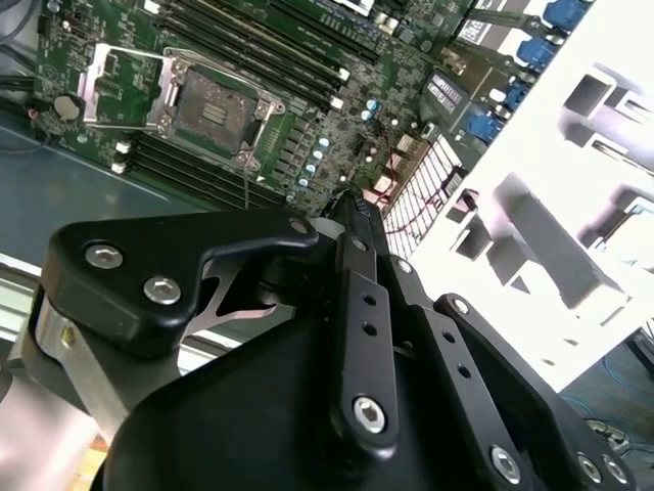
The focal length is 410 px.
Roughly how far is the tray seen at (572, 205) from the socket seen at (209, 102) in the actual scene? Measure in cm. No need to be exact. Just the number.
34
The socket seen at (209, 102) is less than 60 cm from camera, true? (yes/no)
Yes
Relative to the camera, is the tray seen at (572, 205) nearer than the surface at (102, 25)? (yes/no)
No
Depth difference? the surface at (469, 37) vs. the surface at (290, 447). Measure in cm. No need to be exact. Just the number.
24
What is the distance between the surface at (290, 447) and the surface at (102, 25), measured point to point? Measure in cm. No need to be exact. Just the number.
35
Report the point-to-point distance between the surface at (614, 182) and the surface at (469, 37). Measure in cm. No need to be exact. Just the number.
20
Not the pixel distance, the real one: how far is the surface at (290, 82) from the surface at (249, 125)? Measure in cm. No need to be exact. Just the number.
5
